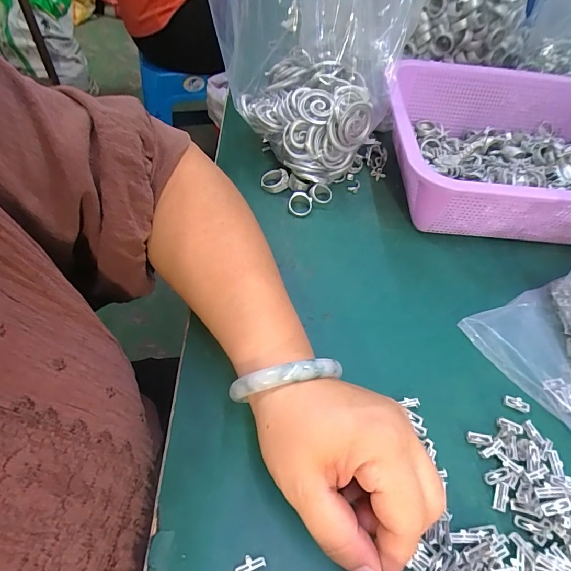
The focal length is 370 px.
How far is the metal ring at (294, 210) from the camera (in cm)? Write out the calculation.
Opposite edges: (300, 191), (300, 217)
True span ≈ 2.6 cm
Span in the image = 217 - 191 = 26 px
Depth = focal length · true span / span in the image = 370 · 2.6 / 26 = 37.0 cm
